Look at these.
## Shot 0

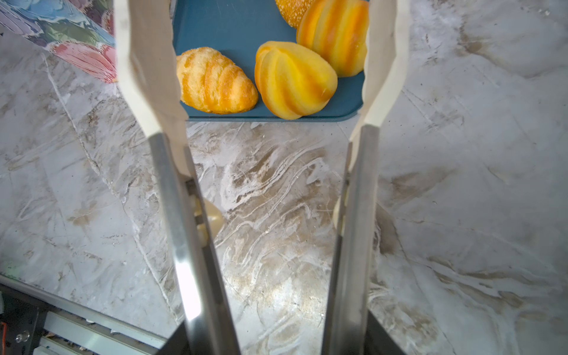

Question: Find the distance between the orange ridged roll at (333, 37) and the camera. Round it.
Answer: approximately 18 centimeters

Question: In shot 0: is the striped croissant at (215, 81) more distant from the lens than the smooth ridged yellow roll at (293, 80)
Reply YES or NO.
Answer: YES

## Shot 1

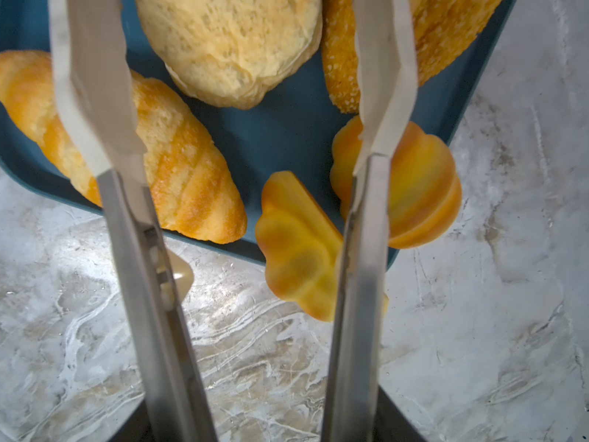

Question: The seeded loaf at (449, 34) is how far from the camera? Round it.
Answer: approximately 13 centimeters

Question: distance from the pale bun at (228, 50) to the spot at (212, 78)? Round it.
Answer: approximately 1 centimeter

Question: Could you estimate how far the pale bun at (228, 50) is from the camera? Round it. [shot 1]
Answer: approximately 9 centimeters

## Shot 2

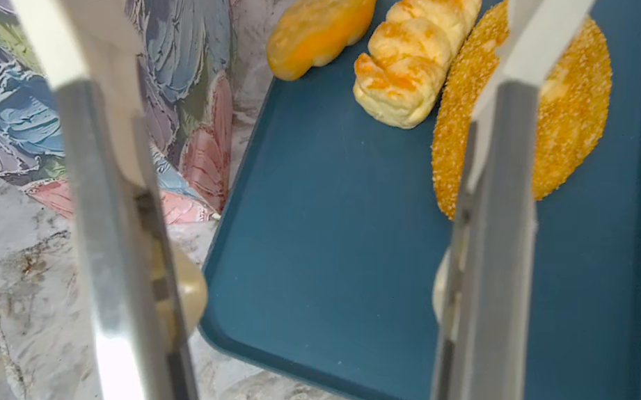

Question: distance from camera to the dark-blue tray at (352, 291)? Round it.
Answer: approximately 31 centimeters

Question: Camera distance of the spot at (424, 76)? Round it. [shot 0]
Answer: approximately 20 centimeters

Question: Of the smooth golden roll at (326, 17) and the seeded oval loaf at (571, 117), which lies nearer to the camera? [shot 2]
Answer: the seeded oval loaf

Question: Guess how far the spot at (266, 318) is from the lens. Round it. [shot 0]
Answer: approximately 20 centimeters

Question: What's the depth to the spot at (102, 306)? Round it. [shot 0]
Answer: approximately 26 centimeters

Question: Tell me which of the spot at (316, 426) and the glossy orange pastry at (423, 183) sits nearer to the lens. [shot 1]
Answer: the glossy orange pastry at (423, 183)

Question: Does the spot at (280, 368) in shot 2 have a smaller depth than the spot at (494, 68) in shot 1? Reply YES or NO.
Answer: NO

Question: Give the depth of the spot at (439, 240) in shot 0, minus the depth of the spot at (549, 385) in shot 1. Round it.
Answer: -14 centimeters

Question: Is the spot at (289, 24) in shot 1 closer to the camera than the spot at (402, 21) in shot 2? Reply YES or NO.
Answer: YES

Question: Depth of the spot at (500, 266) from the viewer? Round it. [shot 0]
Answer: approximately 17 centimeters

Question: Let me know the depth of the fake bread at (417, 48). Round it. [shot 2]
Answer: approximately 31 centimeters

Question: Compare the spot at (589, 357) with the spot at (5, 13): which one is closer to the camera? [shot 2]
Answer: the spot at (5, 13)

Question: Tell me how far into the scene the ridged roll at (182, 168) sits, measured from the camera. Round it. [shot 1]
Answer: approximately 12 centimeters

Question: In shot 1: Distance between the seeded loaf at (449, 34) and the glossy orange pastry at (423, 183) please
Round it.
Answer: approximately 7 centimeters

